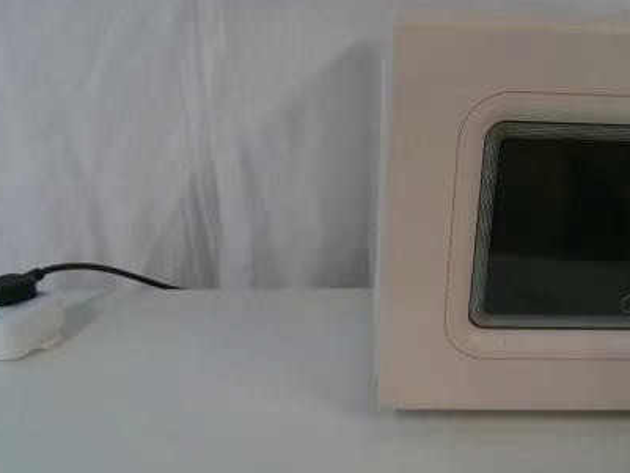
what's the real distance the spot at 481,432 to the spot at 32,385
(Unit: m) Roughly is fine. Tell me briefly.
=> Around 0.32 m, point to point.
what is distance of the spot at 304,359 to the camera
(Unit: m) Roughly is fine. Tell me briefly.
=> Maybe 0.49 m.
Estimate how far the spot at 586,297 lies from the spot at 304,359 in the physical scene. (Unit: m) Roughly is fine. Tell me briefly.
=> Roughly 0.22 m in a straight line.
